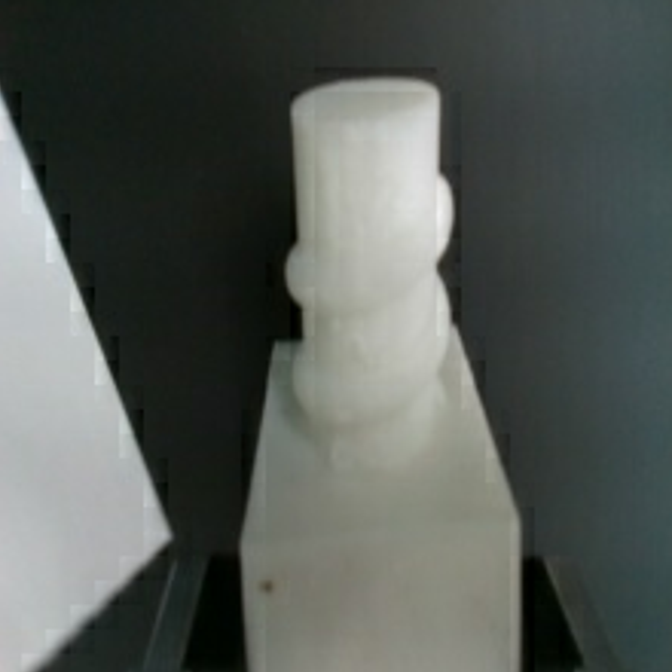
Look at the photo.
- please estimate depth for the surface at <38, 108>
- 10.1 centimeters
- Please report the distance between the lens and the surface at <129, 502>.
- 11.0 centimeters
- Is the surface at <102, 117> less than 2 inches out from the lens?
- no
